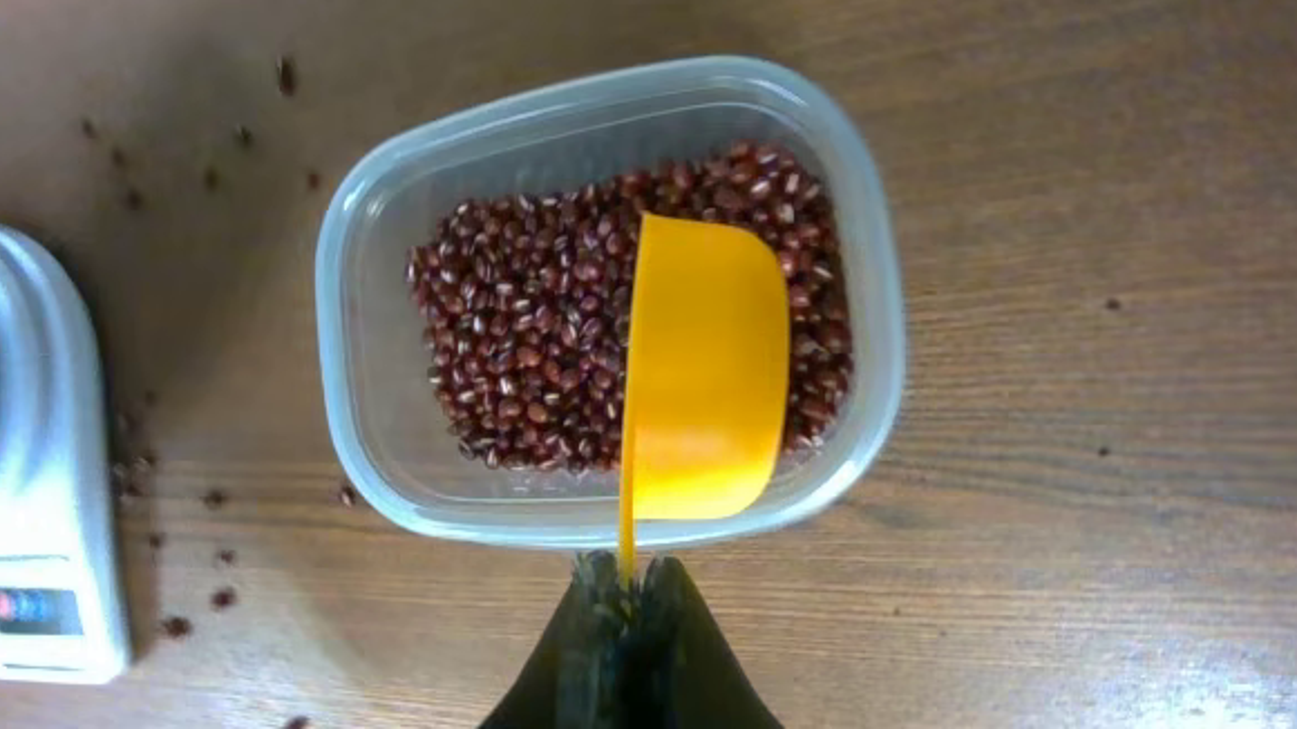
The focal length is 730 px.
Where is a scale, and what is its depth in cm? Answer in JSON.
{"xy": [27, 571], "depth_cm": 33.8}
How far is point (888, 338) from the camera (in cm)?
16.3
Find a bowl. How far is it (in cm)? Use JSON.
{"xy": [598, 126], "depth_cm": 19.8}
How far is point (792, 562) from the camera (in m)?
0.24
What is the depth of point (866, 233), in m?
0.17
